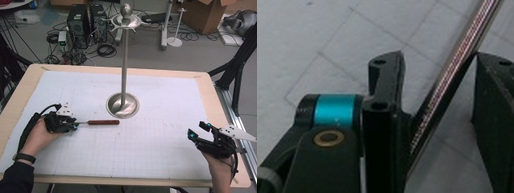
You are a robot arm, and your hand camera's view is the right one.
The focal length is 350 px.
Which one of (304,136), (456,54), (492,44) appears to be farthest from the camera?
(492,44)

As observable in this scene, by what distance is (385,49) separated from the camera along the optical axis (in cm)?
12.1

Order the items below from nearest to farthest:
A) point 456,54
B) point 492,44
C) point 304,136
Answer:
1. point 304,136
2. point 456,54
3. point 492,44

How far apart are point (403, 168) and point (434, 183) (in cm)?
3.1

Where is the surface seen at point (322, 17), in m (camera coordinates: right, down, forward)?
(-0.023, -0.029, 0.129)

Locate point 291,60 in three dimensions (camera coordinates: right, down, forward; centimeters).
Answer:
(-3.3, -1.3, 12.7)

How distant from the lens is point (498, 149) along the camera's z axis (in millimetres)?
78

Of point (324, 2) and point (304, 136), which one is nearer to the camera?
point (304, 136)

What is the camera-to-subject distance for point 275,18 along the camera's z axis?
5.21 inches

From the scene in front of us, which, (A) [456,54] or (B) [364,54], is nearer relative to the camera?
(A) [456,54]

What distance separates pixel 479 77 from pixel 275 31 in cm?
7.9

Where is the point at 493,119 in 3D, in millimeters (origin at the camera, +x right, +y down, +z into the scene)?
(25, 5, 80)

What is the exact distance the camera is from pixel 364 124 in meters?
0.073

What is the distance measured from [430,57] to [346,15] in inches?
1.38

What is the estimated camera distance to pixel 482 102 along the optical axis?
0.087 meters

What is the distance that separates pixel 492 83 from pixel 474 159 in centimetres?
3.5

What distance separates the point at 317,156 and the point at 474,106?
0.179 feet

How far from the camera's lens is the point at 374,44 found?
0.122 m

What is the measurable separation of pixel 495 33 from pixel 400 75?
4.5cm

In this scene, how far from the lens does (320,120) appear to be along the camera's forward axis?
8.0 cm

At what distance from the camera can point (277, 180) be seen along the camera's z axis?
69 millimetres

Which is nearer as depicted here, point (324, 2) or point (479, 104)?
point (479, 104)

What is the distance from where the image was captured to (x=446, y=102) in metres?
0.098
